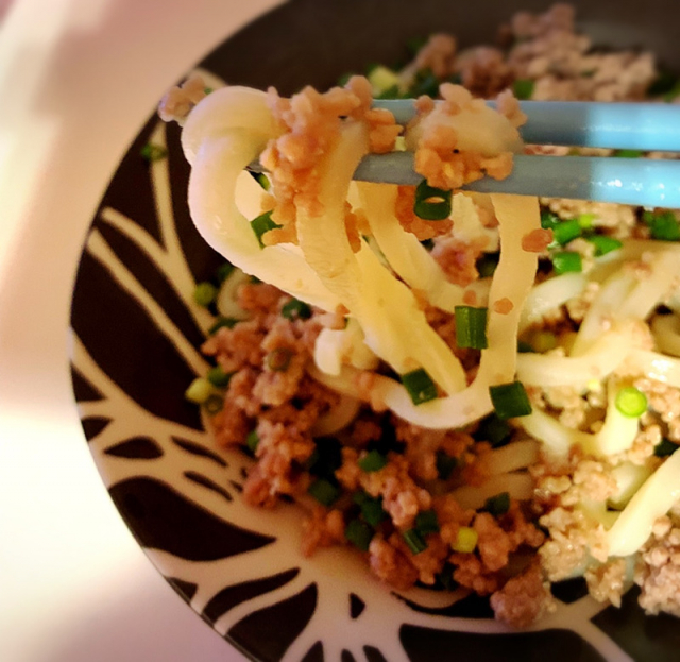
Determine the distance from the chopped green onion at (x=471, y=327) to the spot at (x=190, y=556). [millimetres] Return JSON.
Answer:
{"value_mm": 74}
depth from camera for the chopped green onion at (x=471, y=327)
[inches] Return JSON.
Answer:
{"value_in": 7.8}
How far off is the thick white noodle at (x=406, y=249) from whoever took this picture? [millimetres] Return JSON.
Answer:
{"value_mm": 195}
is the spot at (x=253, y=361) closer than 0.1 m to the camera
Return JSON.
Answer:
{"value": false}
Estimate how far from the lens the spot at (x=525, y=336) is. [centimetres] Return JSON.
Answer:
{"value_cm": 22.0}
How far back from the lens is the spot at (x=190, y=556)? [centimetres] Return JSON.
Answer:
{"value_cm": 19.7}
